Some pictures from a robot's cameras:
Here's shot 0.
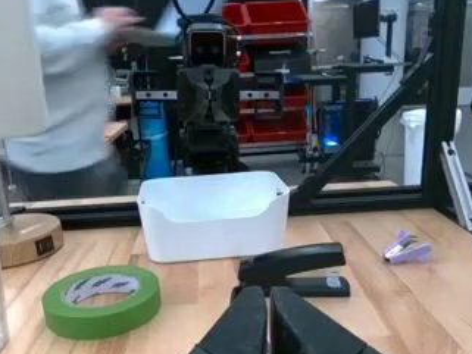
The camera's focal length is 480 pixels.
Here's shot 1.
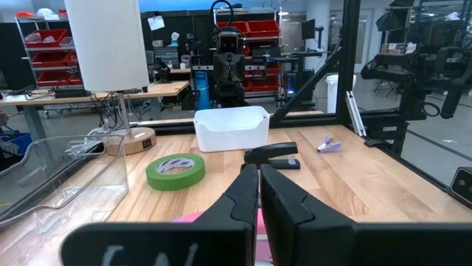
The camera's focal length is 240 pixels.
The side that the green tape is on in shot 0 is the left.
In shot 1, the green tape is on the left.
